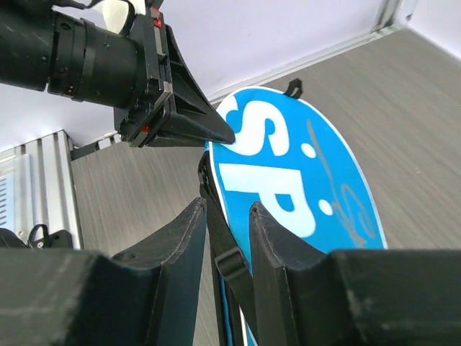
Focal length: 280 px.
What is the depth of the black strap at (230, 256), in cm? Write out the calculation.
Real size ≈ 2.1 cm
Opposite edges: (215, 264), (241, 252)
Size in the image = √((241 − 215)² + (264 − 252)²) = 29 px
Depth = focal length × real size / size in the image = 280 × 2.1 / 29 = 20.3 cm
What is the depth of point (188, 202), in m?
0.412
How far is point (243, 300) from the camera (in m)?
0.202
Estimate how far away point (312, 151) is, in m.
0.326
